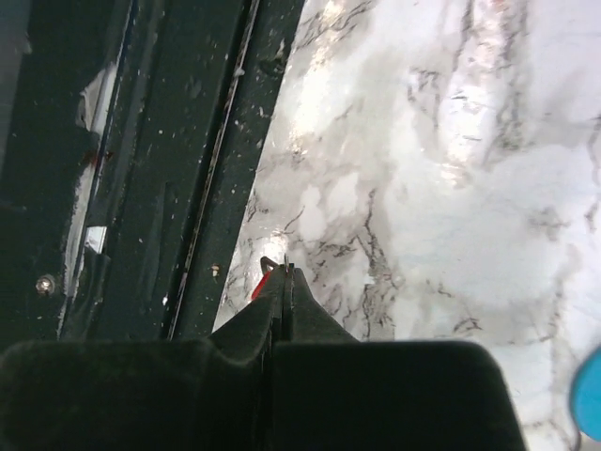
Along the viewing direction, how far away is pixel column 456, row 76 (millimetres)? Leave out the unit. 172
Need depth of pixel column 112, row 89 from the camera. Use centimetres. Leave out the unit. 20.3
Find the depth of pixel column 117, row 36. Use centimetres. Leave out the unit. 20.0
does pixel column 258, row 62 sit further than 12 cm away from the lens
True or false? True
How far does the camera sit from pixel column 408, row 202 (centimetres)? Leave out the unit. 17.9
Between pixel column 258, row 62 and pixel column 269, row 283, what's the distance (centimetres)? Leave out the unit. 12.8
